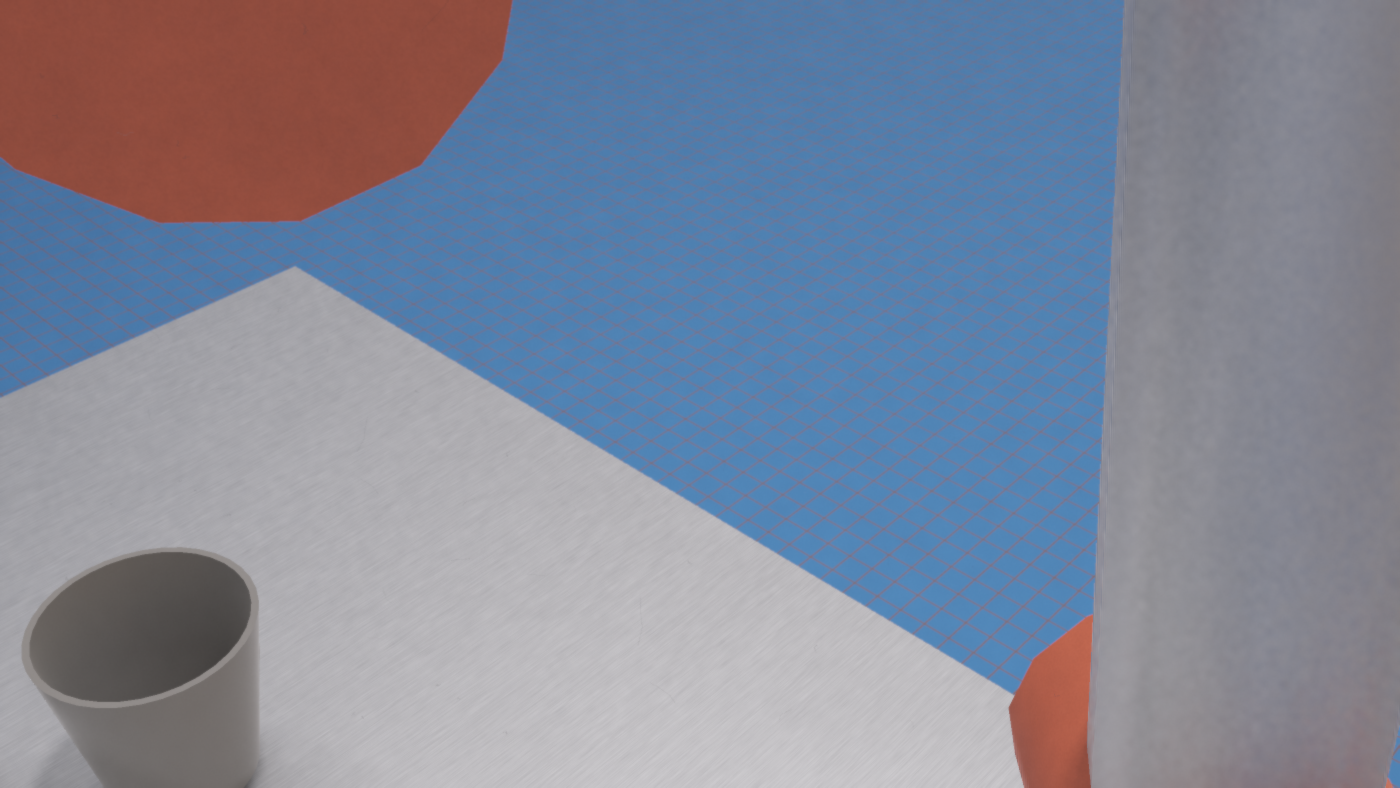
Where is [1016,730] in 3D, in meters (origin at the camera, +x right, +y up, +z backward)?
(0.102, -0.109, -0.481)

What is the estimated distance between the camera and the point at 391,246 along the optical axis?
2852 mm

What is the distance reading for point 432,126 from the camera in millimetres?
239

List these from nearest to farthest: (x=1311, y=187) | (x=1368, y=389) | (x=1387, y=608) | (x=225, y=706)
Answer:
(x=1311, y=187) → (x=1368, y=389) → (x=1387, y=608) → (x=225, y=706)

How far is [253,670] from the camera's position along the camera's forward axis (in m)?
0.611

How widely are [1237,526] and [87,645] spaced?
19.31 inches

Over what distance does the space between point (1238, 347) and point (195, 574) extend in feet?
1.566

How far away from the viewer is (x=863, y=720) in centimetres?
67.0

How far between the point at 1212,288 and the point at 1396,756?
1.771m

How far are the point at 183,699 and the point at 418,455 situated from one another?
270 millimetres

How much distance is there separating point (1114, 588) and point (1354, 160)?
5.44 inches

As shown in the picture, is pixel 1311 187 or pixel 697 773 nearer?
pixel 1311 187

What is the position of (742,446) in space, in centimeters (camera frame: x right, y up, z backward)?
(6.7, -8.2, -234.1)

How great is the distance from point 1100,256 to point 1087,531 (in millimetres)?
815

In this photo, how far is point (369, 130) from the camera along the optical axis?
23.9cm

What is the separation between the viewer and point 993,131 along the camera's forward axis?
10.689 feet

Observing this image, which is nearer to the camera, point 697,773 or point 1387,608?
point 1387,608

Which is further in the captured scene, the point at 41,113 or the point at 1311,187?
the point at 1311,187

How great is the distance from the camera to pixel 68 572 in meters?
0.750

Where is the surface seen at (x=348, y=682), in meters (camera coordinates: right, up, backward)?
(-0.163, -0.133, -0.689)

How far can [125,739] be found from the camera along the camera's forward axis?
1.901ft

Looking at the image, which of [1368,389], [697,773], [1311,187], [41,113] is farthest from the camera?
[697,773]

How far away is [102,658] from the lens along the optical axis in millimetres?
639
